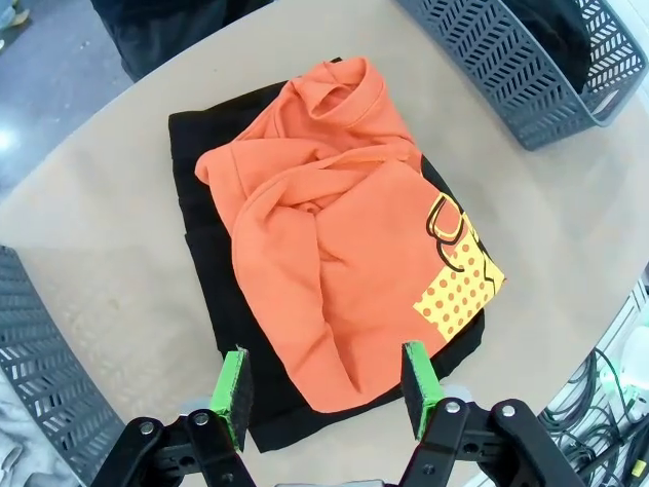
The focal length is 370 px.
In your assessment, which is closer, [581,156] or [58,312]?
[58,312]

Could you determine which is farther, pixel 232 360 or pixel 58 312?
pixel 58 312

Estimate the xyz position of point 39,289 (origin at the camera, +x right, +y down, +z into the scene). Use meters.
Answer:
(-0.307, 0.049, 0.315)

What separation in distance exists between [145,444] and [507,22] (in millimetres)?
406

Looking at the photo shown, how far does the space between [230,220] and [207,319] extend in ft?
0.340

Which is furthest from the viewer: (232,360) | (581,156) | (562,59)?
(581,156)

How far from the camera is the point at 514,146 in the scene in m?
0.399

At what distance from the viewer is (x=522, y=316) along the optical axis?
38.0 cm

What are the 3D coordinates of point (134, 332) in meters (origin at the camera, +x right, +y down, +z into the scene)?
(-0.188, 0.087, 0.326)

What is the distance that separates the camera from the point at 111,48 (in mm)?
1212

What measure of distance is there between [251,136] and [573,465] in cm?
77.6

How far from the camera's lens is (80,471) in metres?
0.201

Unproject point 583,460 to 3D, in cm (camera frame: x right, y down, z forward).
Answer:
(50.5, 42.1, 50.5)

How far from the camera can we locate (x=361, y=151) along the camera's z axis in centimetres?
28.3

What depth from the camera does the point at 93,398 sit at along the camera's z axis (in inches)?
11.70

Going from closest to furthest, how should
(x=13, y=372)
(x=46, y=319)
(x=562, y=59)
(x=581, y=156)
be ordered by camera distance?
(x=13, y=372) → (x=46, y=319) → (x=562, y=59) → (x=581, y=156)

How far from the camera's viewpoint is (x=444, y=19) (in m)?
0.359

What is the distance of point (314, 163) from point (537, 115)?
0.260m

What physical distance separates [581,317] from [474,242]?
243 millimetres

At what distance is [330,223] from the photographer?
0.939ft

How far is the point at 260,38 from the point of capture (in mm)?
371

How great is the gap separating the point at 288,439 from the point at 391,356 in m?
0.135

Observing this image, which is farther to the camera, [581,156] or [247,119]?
[581,156]
